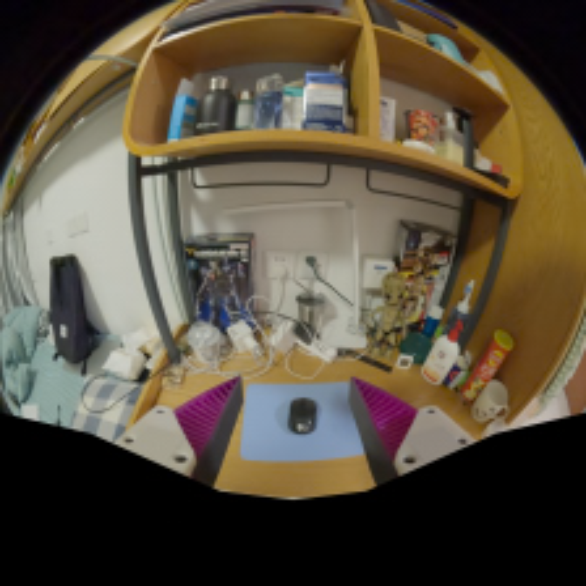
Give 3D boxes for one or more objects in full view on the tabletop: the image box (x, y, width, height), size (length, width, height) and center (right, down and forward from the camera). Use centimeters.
white power adapter: [269, 322, 27, 31]; [7.6, 3.1, 9.5]; [-3.1, 13.6, 63.3] cm
white power adapter: [228, 319, 34, 37]; [11.1, 5.9, 6.3]; [-14.0, 14.5, 64.6] cm

